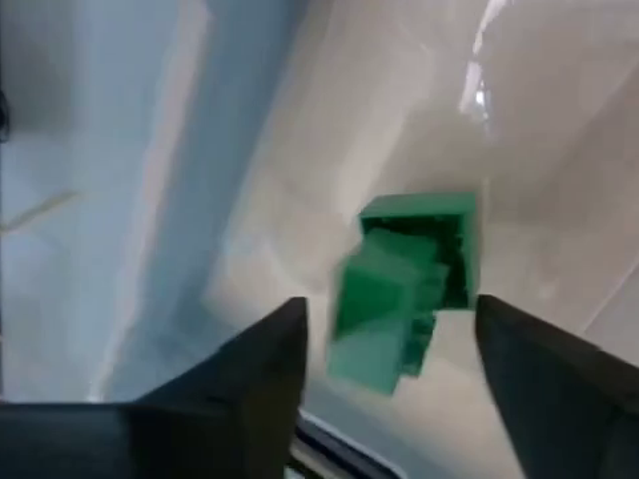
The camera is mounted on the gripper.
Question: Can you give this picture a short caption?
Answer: Gripper reaching over green pieces

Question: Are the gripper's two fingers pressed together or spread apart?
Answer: Spread apart

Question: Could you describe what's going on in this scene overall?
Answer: Two dark gripper fingers reach in from the bottom of a blurry close-up view. Near them are green, blocky pieces, one of which looks like a hollow square, on a shiny pale surface. A light blue area runs along the left side.

